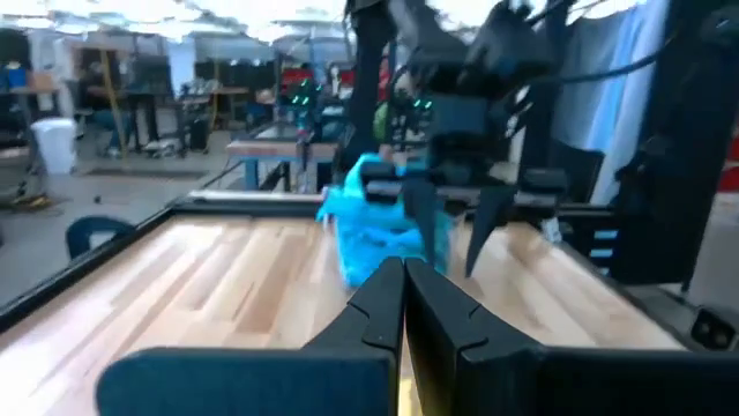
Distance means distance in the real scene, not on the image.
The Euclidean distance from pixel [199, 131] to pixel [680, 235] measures 516 cm.
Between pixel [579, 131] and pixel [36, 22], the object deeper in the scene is pixel [36, 22].
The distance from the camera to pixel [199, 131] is 498 cm.
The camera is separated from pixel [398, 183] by 37 cm.
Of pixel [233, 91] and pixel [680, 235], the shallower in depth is pixel [680, 235].
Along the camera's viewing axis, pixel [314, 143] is 179 cm out.
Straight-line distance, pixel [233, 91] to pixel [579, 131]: 408 cm.
